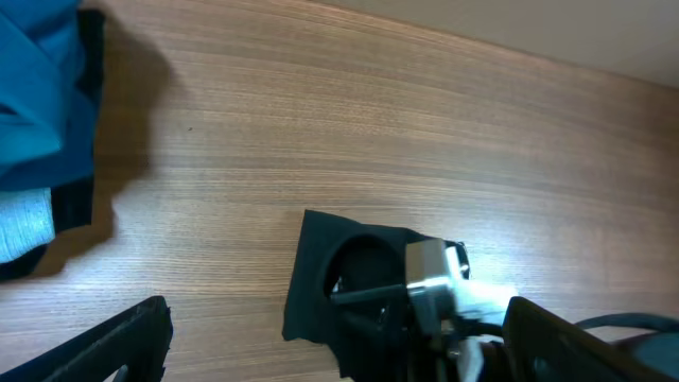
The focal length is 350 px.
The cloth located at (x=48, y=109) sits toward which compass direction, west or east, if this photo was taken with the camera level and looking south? East
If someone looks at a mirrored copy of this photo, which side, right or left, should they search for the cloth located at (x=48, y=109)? Right
